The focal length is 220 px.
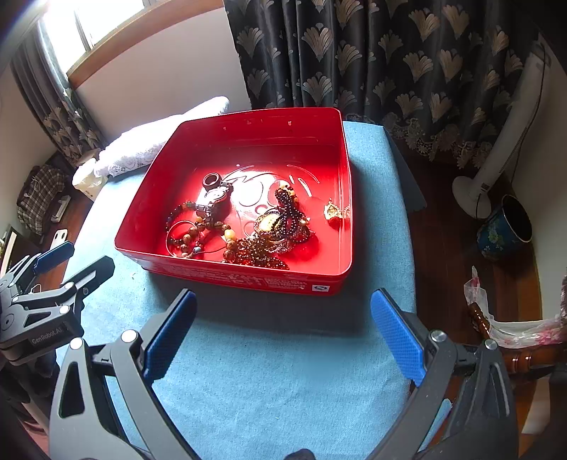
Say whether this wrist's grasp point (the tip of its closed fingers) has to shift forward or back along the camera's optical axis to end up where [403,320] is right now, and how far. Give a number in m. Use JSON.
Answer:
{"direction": "back", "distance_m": 0.053}

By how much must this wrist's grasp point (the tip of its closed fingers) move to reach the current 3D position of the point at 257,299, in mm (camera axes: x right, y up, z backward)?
(-29, -33, -87)

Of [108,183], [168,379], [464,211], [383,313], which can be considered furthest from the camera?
[464,211]

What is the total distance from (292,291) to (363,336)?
8.4 cm

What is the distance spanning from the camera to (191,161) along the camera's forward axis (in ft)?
1.08

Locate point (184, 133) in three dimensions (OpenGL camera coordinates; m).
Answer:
(-0.162, 0.161, -0.300)

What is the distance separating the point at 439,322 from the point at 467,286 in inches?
7.98

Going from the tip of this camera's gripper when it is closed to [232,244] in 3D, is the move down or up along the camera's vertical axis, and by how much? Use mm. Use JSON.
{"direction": "up", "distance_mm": 23}

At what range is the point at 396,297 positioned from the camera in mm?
197

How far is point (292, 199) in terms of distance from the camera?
25.2 cm

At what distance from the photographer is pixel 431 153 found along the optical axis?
79.3cm

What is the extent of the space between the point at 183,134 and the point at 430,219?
952mm

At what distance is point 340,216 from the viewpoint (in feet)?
0.81

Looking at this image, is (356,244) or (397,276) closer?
(397,276)

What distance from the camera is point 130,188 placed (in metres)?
0.33

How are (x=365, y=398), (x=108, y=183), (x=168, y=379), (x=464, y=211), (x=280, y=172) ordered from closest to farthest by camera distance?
(x=365, y=398) < (x=168, y=379) < (x=280, y=172) < (x=108, y=183) < (x=464, y=211)

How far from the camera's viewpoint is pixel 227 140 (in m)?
0.32

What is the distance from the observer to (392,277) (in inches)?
8.17

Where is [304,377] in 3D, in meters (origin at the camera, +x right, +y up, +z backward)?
(0.019, -0.137, -0.172)

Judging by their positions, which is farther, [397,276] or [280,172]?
[280,172]

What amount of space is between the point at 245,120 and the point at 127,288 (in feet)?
0.97

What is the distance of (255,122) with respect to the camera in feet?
0.95

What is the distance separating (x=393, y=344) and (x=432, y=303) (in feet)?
2.55

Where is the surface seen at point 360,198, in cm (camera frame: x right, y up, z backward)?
(9.5, 4.2, -25.7)

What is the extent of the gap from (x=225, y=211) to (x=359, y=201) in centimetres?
16.9

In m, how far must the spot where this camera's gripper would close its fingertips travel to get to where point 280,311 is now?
0.09

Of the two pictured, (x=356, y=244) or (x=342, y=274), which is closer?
(x=342, y=274)
